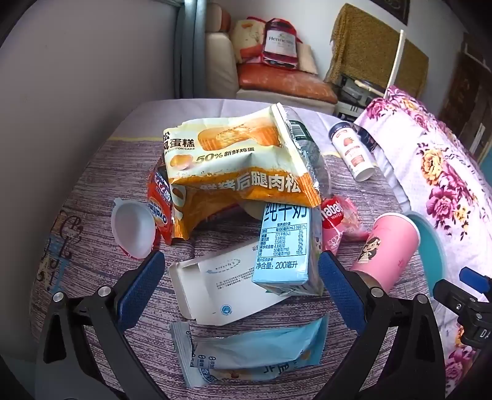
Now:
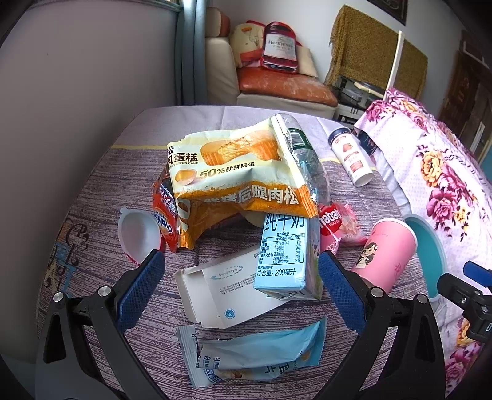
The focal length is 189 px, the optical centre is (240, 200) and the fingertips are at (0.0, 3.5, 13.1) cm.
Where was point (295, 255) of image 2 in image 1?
[297, 247]
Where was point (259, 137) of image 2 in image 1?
[259, 124]
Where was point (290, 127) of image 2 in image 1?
[290, 119]
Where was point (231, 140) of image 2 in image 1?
[230, 127]
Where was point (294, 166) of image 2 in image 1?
[295, 153]
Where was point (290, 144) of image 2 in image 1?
[290, 132]
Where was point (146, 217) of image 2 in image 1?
[141, 208]
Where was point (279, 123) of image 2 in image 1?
[280, 111]
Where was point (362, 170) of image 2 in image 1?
[363, 164]
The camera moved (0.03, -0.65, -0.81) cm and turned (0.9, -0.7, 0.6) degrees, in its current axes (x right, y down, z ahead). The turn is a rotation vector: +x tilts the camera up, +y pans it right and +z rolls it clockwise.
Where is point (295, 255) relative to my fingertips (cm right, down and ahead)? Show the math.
In image 1: (297, 247)
Lens distortion: small
Corrected for the turn = (297, 247) rotated by (-0.9, 0.7, -0.6) degrees = (300, 250)
Parallax in x = 300 − 295 = 5 px, too small to triangulate
Estimated depth ≈ 12.0 cm
Right of the camera ≈ 3.7 cm
Down from the camera ≈ 3.7 cm
From the fingertips = (right, down, depth) − fingertips = (3.7, 3.7, 12.0) − (0.0, 3.5, 13.1) = (3.7, 0.2, -1.1) cm
Would the fingertips close on that exact spot? maybe
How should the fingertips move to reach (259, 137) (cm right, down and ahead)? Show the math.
In image 1: (259, 124)
Lens distortion: too large to triangulate
Estimated depth ≈ 15.8 cm
Right of the camera ≈ 1.7 cm
Down from the camera ≈ -5.5 cm
From the fingertips = (right, down, depth) − fingertips = (1.7, -5.5, 15.8) − (0.0, 3.5, 13.1) = (1.7, -9.0, 2.7) cm
Would the fingertips close on that exact spot? no
